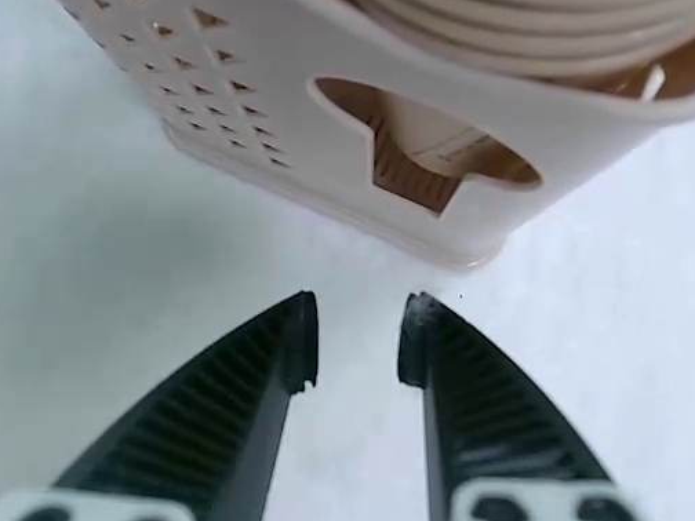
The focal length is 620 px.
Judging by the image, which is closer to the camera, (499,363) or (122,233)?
(499,363)

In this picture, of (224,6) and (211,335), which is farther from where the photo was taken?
(211,335)

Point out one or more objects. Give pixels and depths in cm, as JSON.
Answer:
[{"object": "basket", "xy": [250, 58], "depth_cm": 12.4}]

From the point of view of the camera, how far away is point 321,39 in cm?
9.9

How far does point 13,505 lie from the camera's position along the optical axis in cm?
7.7

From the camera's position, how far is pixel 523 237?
239 mm

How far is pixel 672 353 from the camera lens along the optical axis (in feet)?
0.755

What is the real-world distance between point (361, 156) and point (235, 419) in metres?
0.080

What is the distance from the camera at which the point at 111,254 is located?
0.243 m

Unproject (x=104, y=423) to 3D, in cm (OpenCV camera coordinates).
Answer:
(-8.9, 5.9, 23.2)

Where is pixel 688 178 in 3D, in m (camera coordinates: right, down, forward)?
(0.131, -0.032, 0.241)

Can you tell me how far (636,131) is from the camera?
0.091 metres

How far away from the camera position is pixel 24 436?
0.231 metres

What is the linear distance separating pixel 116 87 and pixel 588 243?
20.0cm

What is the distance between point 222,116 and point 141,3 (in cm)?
5.8

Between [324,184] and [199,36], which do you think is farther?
[324,184]

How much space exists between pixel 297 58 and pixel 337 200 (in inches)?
4.46

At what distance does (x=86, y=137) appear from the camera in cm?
25.5
